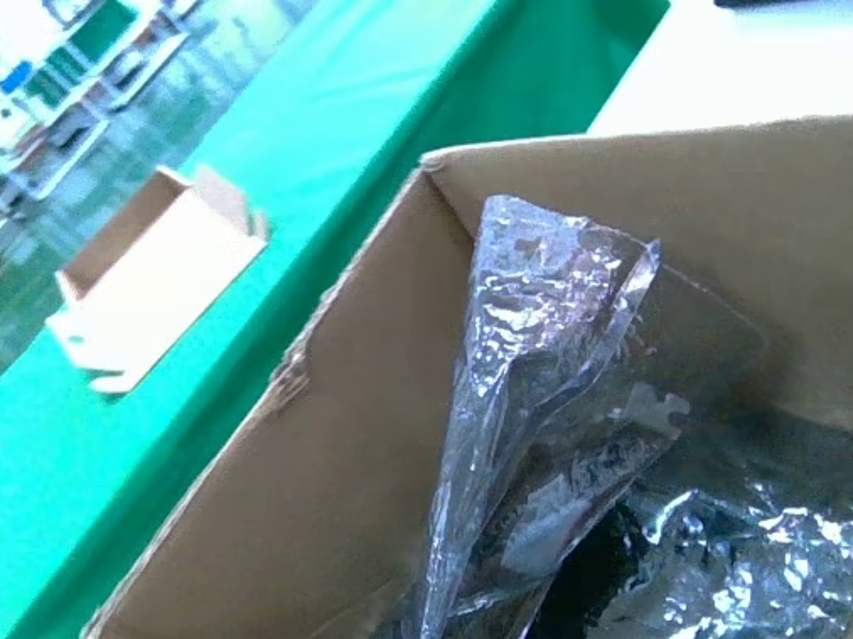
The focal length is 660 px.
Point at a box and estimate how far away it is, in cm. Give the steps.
Position in the image: (154, 268)
Opposite edges: (70, 357), (230, 186)
Size in pixels = √((230 - 70)² + (357 - 186)²) = 234 px
True size ≈ 29.4 cm
Depth = focal length · true size / size in pixels = 660 · 29.4 / 234 = 82.9 cm
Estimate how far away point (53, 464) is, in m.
0.779
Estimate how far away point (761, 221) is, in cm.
21.0
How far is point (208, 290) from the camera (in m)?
0.792
